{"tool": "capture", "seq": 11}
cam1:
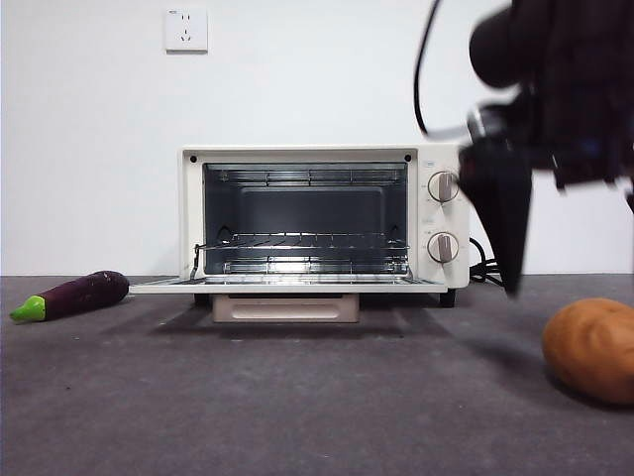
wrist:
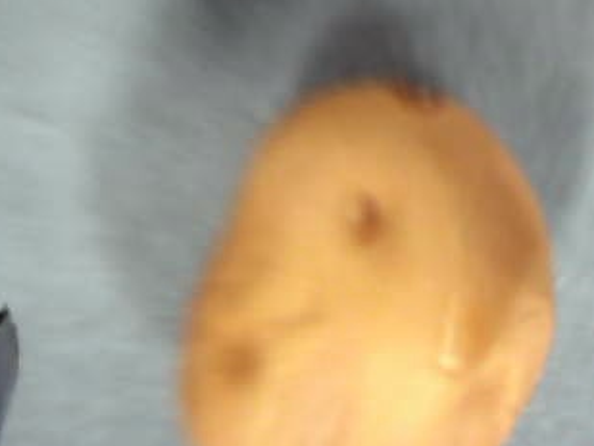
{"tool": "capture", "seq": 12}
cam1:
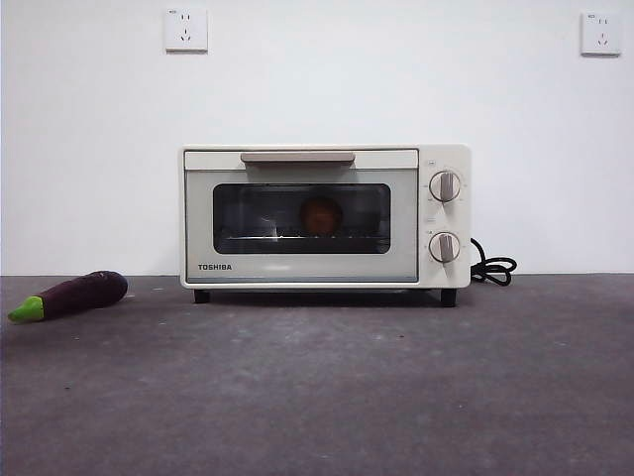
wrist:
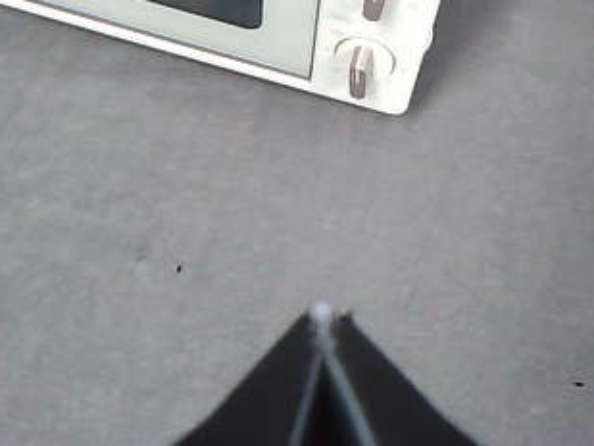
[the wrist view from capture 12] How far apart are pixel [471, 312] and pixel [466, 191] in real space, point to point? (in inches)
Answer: 3.3
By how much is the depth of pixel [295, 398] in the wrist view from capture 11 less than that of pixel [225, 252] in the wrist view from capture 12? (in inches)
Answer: 15.4
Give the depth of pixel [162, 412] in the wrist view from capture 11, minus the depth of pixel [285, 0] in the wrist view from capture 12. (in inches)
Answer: -10.5
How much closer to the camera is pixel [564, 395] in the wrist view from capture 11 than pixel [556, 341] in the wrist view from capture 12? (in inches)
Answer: 12.4
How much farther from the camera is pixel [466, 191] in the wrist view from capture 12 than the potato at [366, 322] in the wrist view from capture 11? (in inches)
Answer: 16.6
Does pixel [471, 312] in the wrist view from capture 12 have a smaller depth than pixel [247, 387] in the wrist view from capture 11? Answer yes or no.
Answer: No.
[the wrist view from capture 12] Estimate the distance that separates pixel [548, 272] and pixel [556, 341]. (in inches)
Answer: 1.8
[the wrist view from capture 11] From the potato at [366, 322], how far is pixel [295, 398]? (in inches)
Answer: 0.7
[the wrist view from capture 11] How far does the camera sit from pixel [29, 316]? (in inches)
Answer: 8.6
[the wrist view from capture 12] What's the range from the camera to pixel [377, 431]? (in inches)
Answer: 3.7
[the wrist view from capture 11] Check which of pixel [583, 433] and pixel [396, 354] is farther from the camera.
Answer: pixel [583, 433]
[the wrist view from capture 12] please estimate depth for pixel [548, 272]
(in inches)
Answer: 21.6
